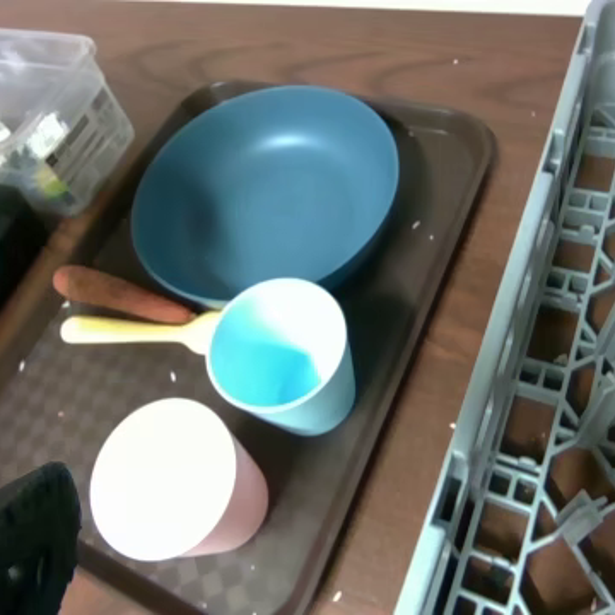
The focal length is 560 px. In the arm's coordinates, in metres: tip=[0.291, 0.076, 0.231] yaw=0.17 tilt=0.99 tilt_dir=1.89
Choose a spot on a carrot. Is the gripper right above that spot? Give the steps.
Carrot: at (113, 292)
Going straight down, the gripper lands at: (421, 581)
Offset right in the image ≈ -0.223 m
Offset up in the image ≈ 0.202 m
Image right, in the arm's axes = (cos(yaw), sin(yaw)) = (cos(0.17), sin(0.17)) = (0.986, 0.169)
Image up, in the arm's axes = (-sin(yaw), cos(yaw)) = (-0.169, 0.986)
Move = offset right × image right + offset up × image up = -0.223 × (0.986, 0.169) + 0.202 × (-0.169, 0.986) = (-0.254, 0.161) m
Target = tip + move = (0.291, 0.076) + (-0.254, 0.161) = (0.037, 0.237) m
Length of the move = √((-0.254)² + 0.161²) = 0.301 m
Lined up (within 0.02 m)? 0.301 ≥ 0.02, so no
